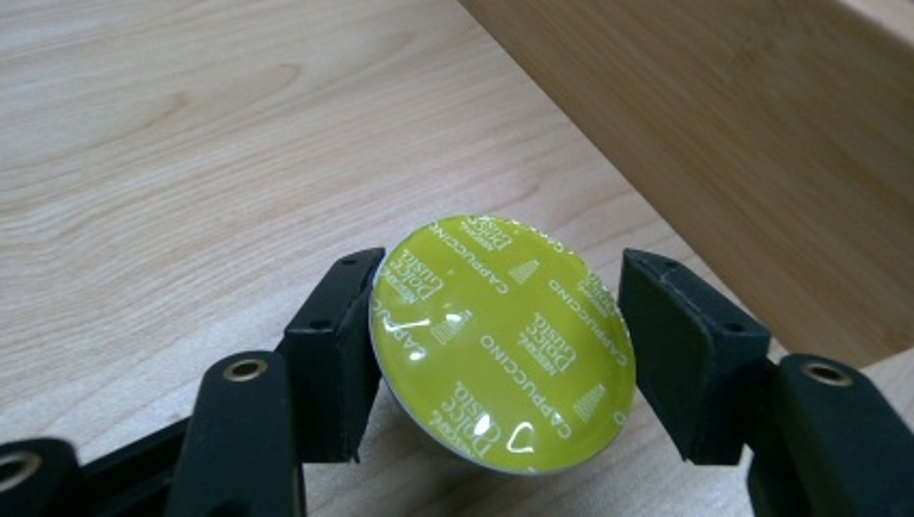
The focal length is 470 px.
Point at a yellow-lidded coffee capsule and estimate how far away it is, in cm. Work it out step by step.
Position in the image: (499, 334)
Edges: (401, 242), (604, 445)
Span in pixels = √((604 - 401)² + (445 - 242)²) = 287 px
True span ≈ 4.5 cm
Distance from the camera = focal length · true span / span in pixels = 470 · 4.5 / 287 = 7.4 cm
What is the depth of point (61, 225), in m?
0.138
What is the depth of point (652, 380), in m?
0.080
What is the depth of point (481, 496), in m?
0.108
